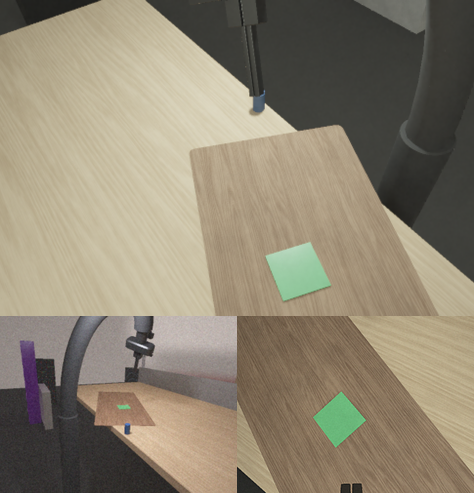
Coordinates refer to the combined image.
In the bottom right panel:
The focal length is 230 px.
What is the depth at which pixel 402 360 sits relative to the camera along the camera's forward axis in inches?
15.04

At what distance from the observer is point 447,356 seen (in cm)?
36.3

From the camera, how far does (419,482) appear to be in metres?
0.338

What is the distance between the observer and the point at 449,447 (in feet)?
1.101

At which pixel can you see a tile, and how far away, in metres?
[338,419], 0.389 metres

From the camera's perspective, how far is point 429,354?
0.372m

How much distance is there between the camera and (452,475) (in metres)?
0.327

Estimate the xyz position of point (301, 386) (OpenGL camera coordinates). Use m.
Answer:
(-0.098, 0.033, -0.424)

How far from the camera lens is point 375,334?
40.5 centimetres

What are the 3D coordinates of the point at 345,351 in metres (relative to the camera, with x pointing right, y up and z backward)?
(-0.018, 0.096, -0.414)

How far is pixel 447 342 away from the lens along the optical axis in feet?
1.206
